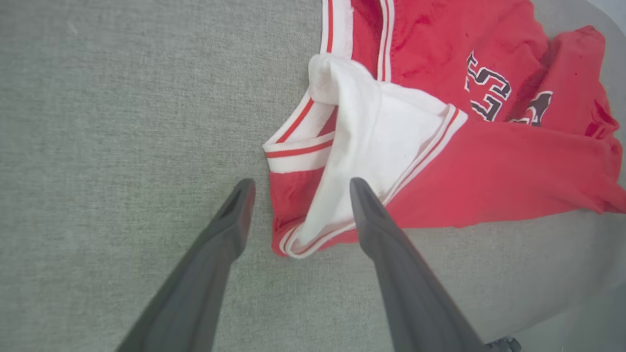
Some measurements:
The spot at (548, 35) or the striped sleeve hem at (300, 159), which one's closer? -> The striped sleeve hem at (300, 159).
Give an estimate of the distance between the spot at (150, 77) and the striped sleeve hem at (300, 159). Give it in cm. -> Around 9.8 centimetres.
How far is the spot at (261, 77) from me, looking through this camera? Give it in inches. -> Around 6.1 inches.
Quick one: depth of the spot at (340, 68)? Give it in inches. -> Around 4.8 inches.
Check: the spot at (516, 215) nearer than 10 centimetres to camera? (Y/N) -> N.
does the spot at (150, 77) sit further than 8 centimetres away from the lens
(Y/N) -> Y.
